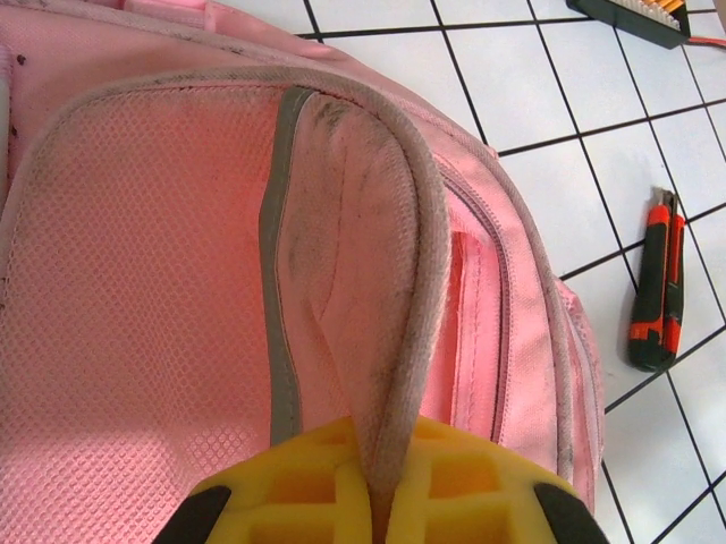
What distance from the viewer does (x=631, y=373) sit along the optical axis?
340mm

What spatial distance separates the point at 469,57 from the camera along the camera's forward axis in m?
0.327

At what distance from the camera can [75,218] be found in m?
0.167

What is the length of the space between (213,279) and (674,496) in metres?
0.374

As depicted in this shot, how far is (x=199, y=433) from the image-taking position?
0.552ft

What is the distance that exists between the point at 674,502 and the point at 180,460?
361 mm

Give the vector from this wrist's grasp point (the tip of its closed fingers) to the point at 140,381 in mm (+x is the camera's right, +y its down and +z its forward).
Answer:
(-84, 6, 73)

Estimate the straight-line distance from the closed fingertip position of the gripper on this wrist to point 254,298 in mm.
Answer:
99

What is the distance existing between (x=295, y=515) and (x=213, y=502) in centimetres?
1.2

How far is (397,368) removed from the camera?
2.90 inches

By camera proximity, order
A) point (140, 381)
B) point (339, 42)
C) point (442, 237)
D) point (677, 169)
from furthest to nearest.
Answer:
point (677, 169) → point (339, 42) → point (140, 381) → point (442, 237)

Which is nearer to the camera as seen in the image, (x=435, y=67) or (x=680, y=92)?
(x=435, y=67)

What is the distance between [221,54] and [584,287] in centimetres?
28.8

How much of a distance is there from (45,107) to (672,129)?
1.609ft

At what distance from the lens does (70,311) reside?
163mm

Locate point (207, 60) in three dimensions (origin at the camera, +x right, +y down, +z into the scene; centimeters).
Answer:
(-6.9, -9.6, 20.0)

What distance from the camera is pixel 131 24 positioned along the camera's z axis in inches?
7.80

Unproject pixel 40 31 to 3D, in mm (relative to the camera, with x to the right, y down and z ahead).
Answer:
(-133, -101, 185)

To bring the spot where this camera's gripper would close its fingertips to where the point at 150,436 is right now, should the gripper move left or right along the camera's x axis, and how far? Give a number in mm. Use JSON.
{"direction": "left", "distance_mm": 80}

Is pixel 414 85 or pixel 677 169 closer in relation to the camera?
pixel 414 85

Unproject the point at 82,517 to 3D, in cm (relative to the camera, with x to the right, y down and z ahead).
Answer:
(-9.9, 8.6, 15.8)

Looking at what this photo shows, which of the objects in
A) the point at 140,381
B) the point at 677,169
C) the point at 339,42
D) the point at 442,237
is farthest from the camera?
the point at 677,169

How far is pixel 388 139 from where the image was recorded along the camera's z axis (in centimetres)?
9.4

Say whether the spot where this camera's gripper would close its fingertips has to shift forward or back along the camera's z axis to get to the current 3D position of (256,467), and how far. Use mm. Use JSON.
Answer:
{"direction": "back", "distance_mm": 25}

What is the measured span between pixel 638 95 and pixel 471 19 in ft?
0.612

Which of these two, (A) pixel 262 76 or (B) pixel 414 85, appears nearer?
(A) pixel 262 76

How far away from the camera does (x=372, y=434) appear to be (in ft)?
0.234
